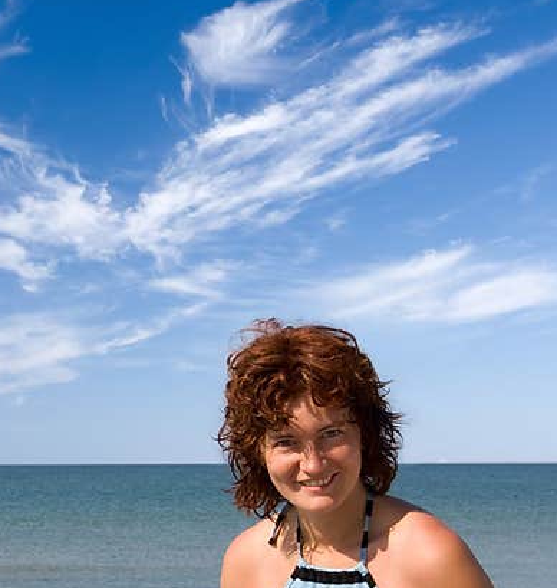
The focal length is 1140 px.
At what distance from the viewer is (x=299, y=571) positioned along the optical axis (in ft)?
12.0

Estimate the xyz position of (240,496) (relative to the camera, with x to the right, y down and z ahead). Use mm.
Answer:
(-131, 706, 3938)

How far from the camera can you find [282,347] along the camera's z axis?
359 centimetres

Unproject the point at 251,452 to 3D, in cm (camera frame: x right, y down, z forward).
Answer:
(-9, 53, 377)

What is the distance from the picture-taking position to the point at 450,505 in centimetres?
5708

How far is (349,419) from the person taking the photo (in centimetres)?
356

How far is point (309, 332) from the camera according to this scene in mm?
3637

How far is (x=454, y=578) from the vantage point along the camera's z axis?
3.32 metres

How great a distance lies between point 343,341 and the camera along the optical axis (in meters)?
3.64

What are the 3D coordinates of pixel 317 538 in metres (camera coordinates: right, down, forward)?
(0.13, 0.79, 3.68)

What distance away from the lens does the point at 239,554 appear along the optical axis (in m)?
3.86

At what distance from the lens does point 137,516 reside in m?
43.9
